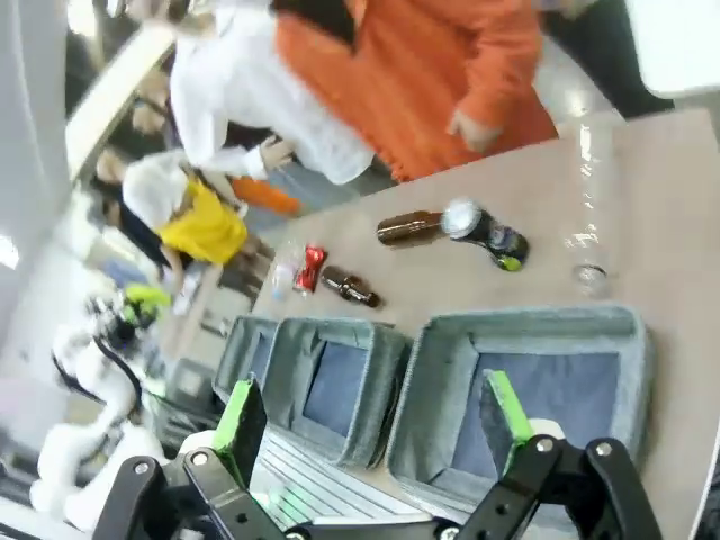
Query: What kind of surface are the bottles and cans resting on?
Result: A light brown tabletop
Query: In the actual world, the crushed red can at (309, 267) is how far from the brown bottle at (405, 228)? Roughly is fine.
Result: I get 0.34 m.
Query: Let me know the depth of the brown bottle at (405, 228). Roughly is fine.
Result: That's 0.74 m.
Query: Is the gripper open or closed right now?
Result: The gripper is open, with its two fingers spread wide apart.
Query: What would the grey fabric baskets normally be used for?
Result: Storing or sorting things
